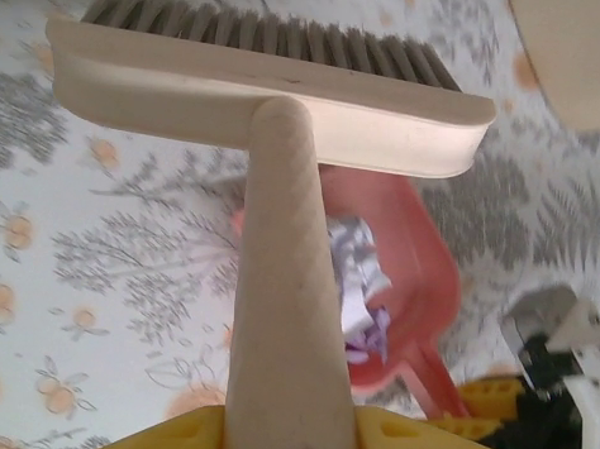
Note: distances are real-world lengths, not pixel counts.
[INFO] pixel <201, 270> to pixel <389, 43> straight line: 6 in
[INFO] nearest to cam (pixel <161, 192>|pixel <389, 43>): Pixel <389, 43>
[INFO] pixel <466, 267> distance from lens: 16 in
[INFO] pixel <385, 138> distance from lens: 7 in
